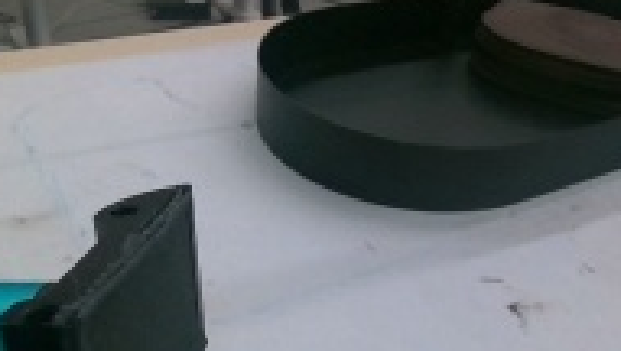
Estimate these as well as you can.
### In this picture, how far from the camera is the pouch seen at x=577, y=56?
Approximately 35.8 cm.

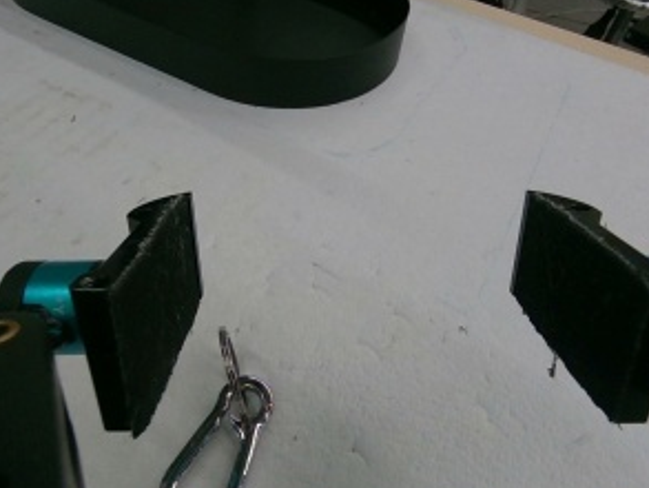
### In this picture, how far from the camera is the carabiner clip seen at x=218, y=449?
Approximately 14.9 cm.

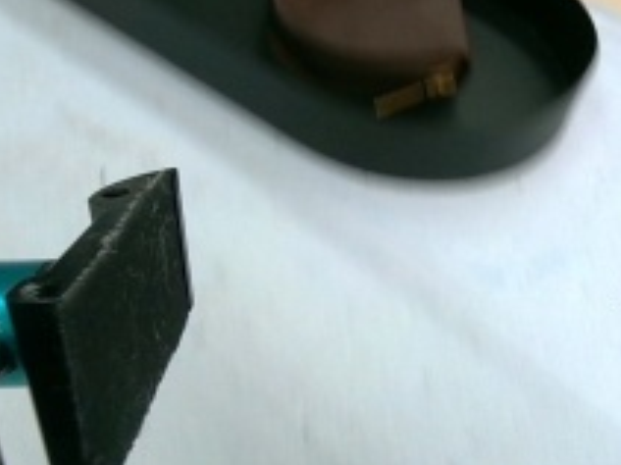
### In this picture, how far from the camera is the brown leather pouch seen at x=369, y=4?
Approximately 26.5 cm.

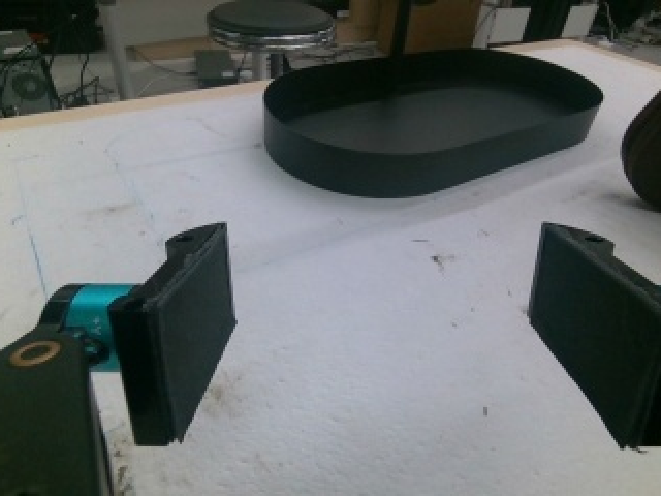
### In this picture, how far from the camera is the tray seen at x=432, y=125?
Approximately 36.6 cm.

